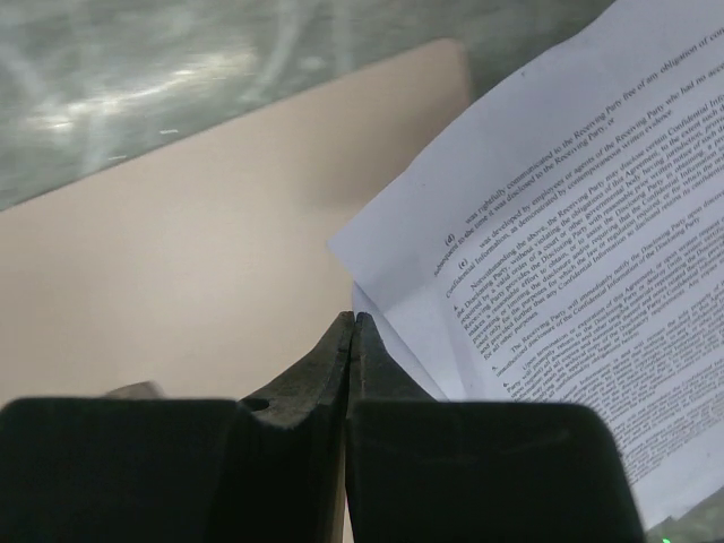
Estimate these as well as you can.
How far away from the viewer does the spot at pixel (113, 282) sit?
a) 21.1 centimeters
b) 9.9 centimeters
a
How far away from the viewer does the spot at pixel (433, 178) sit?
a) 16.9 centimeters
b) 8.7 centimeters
a
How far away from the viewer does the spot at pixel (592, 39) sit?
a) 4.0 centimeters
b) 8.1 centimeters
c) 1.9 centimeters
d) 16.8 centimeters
d
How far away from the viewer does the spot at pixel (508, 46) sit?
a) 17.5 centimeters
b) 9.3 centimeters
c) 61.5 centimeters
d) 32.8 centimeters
a
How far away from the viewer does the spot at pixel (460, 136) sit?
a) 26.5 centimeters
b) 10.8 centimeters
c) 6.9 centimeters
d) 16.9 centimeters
d
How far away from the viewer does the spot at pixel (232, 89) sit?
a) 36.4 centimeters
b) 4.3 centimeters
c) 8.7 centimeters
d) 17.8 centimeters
d
